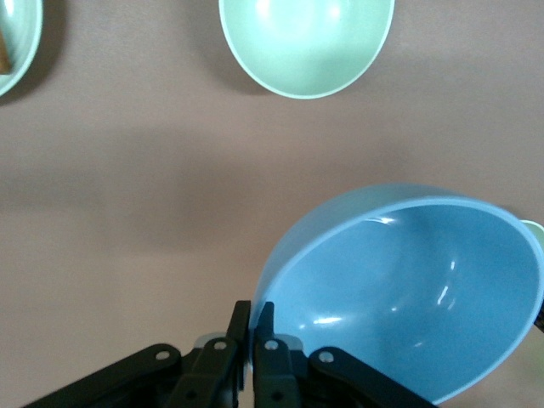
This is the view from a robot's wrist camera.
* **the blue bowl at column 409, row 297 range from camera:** 19.2 cm.
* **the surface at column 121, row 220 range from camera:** 35.6 cm.
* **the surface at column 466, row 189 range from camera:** 40.8 cm.
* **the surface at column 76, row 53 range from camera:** 28.3 cm.
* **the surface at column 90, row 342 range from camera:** 42.1 cm.
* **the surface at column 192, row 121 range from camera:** 32.4 cm.
